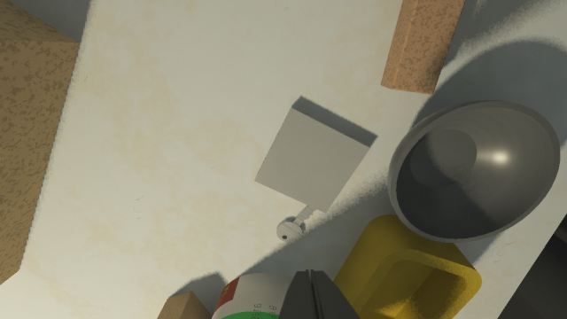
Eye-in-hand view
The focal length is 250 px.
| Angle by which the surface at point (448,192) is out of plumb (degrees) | 55 |
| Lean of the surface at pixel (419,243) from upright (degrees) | 0 |
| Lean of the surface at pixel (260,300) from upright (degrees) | 3 |
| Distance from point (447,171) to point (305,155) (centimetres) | 10.0 |
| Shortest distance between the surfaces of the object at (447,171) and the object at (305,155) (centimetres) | 1.5 |
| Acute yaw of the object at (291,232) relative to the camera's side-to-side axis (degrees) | 61 |
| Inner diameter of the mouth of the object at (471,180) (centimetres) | 8.3 |
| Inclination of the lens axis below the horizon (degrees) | 67 |
